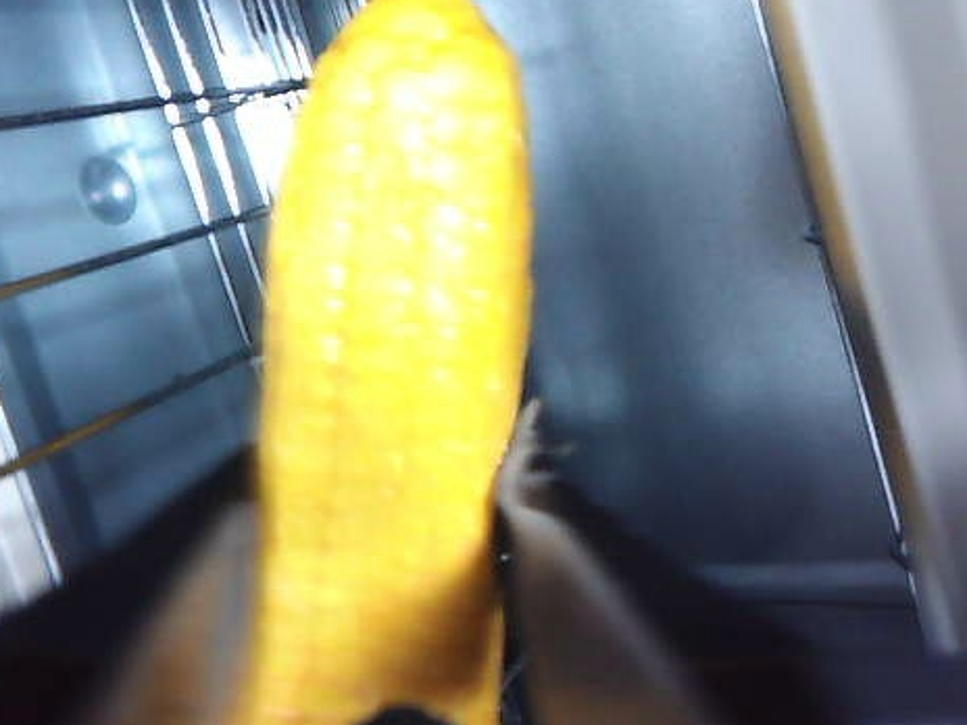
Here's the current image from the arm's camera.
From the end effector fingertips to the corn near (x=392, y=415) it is 2.7cm.
